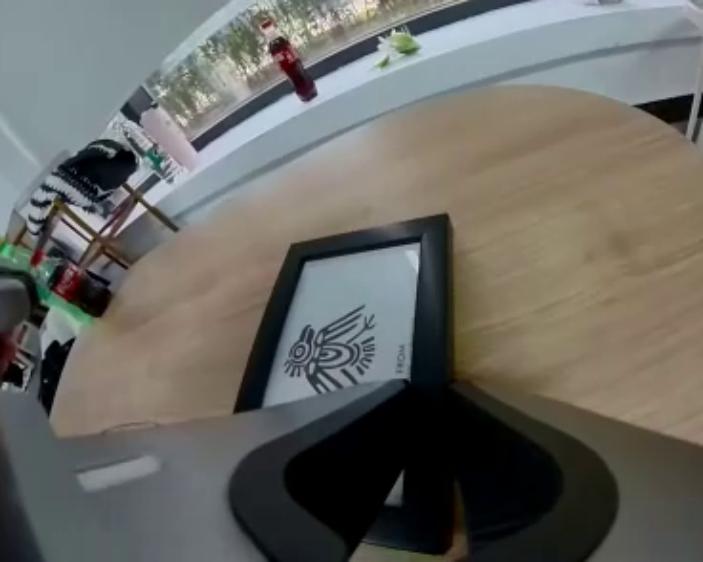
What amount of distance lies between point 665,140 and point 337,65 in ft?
3.33

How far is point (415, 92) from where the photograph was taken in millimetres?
626

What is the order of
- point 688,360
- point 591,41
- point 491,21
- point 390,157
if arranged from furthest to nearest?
1. point 491,21
2. point 591,41
3. point 390,157
4. point 688,360

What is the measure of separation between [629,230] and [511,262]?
0.07 meters

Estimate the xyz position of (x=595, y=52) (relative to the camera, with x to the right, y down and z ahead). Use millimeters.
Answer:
(562, -565, 406)

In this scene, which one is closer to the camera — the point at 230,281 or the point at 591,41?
the point at 230,281

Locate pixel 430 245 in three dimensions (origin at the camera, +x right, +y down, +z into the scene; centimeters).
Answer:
(3.7, -1.7, 13.3)

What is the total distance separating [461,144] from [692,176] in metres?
0.17

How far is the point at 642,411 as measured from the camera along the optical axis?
6.9cm

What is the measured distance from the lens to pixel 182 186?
1.04 meters

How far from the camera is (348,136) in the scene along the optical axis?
0.31 metres

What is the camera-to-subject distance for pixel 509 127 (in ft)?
0.59

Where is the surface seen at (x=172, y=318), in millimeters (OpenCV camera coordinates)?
(-193, 42, 307)

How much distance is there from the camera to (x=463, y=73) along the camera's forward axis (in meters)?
0.56

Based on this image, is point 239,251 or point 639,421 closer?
point 639,421

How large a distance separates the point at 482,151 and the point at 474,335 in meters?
0.14

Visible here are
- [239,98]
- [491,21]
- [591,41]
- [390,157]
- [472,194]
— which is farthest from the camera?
[239,98]

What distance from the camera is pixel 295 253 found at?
0.557 feet

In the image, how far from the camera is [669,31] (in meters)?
0.27

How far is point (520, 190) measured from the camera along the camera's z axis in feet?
0.49

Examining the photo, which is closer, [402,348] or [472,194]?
[402,348]

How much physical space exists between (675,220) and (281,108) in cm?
105.0

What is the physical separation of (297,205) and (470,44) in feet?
1.96
